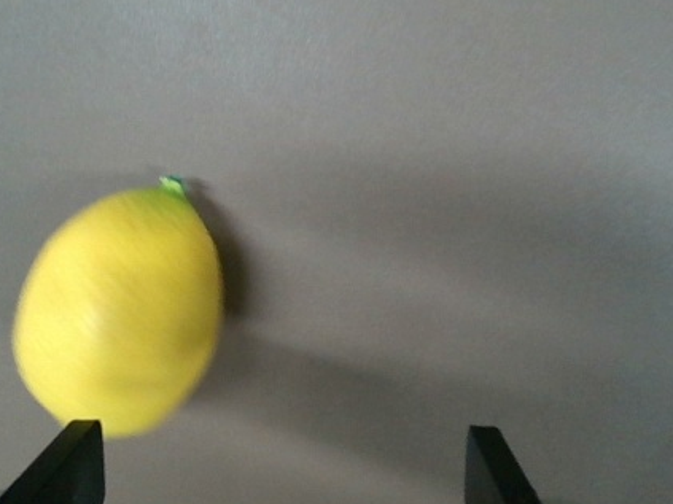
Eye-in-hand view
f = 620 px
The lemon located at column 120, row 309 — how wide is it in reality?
7.6 cm
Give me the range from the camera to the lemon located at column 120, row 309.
19.4 cm
